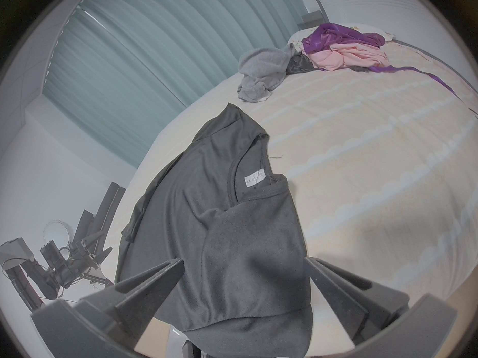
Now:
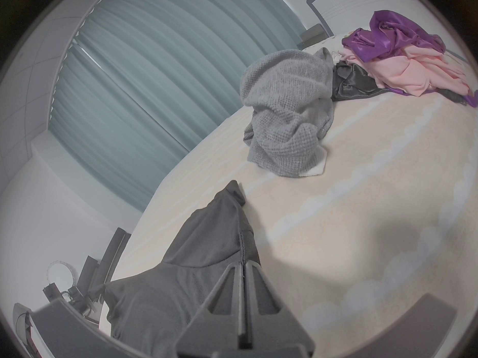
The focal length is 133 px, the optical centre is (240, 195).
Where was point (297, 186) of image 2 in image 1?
[256, 104]
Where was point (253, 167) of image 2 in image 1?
[240, 102]
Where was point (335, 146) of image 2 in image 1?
[275, 92]
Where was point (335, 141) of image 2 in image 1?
[276, 90]
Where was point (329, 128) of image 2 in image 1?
[277, 86]
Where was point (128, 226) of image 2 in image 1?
[122, 181]
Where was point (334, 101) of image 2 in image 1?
[286, 74]
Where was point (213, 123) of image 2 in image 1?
[209, 83]
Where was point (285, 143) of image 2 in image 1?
[251, 87]
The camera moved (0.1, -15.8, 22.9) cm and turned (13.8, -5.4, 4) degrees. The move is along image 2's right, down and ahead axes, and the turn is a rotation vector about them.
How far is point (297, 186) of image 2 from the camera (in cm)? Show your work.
Match in image 1: (256, 104)
Lens distortion: too large to triangulate
Depth ≈ 13.0 cm
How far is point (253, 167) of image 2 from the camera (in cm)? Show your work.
Match in image 1: (240, 102)
Lens distortion: too large to triangulate
Depth ≈ 20.8 cm
